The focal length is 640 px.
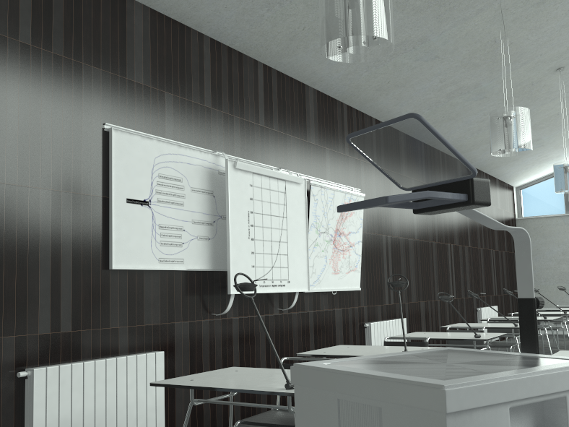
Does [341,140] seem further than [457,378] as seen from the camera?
Yes

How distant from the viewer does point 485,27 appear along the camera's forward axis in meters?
6.65

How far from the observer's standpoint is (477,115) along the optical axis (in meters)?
9.08

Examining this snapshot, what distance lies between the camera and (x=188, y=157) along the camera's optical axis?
199 inches

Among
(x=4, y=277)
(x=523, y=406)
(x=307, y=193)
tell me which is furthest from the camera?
(x=307, y=193)

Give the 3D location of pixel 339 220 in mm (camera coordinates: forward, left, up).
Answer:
(6795, -581, -70)

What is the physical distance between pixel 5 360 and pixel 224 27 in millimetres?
3190

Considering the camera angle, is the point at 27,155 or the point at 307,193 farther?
the point at 307,193

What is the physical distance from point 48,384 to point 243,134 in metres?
2.82

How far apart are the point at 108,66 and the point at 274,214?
1.87 meters

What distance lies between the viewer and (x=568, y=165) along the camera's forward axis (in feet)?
25.8

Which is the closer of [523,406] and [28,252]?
[523,406]

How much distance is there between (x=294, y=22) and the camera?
566 centimetres

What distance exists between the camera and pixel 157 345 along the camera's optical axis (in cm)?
462

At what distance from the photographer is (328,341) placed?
262 inches

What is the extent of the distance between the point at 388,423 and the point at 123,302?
11.1ft

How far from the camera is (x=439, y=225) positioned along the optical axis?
980 centimetres

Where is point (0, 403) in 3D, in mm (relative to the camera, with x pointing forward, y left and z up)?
(3602, 1581, -1059)

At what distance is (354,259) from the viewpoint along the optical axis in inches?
279

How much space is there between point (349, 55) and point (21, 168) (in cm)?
204

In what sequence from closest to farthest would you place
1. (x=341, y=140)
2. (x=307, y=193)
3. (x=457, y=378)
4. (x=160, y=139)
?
(x=457, y=378)
(x=160, y=139)
(x=307, y=193)
(x=341, y=140)

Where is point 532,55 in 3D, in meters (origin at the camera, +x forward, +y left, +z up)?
(7.64, -2.98, 1.89)

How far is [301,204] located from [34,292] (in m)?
2.79
